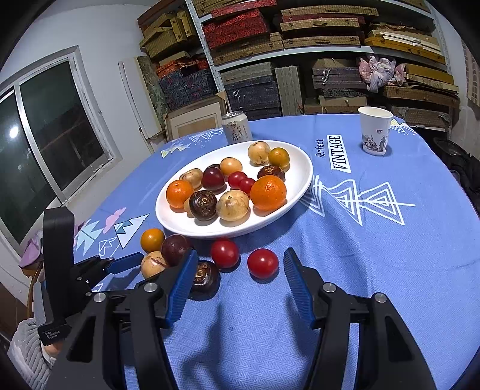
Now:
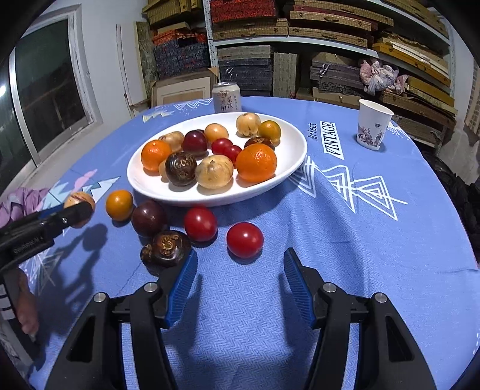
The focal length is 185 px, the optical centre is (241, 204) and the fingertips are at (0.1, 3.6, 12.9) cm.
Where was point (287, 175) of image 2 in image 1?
[297, 199]
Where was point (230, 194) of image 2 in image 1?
[248, 224]
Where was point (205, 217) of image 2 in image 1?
[228, 246]
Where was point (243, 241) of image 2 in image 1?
[261, 264]
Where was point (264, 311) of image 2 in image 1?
[282, 321]
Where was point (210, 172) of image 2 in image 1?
[228, 207]
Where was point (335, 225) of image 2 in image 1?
[341, 241]
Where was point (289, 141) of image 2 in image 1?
[297, 165]
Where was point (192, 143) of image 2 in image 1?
[210, 180]
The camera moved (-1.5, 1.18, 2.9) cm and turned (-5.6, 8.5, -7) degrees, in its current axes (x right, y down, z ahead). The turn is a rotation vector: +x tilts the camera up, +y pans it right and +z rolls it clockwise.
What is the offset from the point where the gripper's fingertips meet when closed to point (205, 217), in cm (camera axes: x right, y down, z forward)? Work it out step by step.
In image 1: (228, 246)
Lens distortion: small
With the camera's turn undone = (228, 246) rotated by (5.6, -8.5, 7) degrees = (196, 225)
Disparity in x = 196 − 205 = -9 px, too small to triangulate
Depth ≈ 16.2 cm
Right of the camera = (x − centre x) × depth / focal length = (205 − 241) × 16.2 / 185 = -3.2 cm
Down from the camera = (y − centre y) × depth / focal length = (217 − 204) × 16.2 / 185 = 1.1 cm
From the fingertips = (right, down, depth) − fingertips = (-3.2, 1.1, 16.2) − (0.1, 3.6, 12.9) = (-3.3, -2.5, 3.3) cm
Between the fingers? no
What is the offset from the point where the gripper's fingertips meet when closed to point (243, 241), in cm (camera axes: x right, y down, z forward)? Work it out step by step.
In image 1: (261, 264)
Lens distortion: small
With the camera's turn undone = (261, 264) rotated by (5.6, -8.5, 7) degrees = (227, 245)
Disparity in x = 227 − 243 = -16 px
Pixels from centre = 227 − 241 = -14 px
Depth = (focal length × move right − pixels from centre × move ahead) / disparity = (185 × (-1.5) − (-14) × 2.9) / (-16) = (-277.5 − (-40.6)) / (-16) = -236.9 / (-16) = 14.8 cm
Right of the camera = (x − centre x) × depth / focal length = (243 − 241) × 14.8 / 185 = 0.2 cm
Down from the camera = (y − centre y) × depth / focal length = (241 − 204) × 14.8 / 185 = 3.0 cm
From the fingertips = (right, down, depth) − fingertips = (0.2, 3.0, 14.8) − (0.1, 3.6, 12.9) = (0.1, -0.6, 1.9) cm
Between the fingers? no
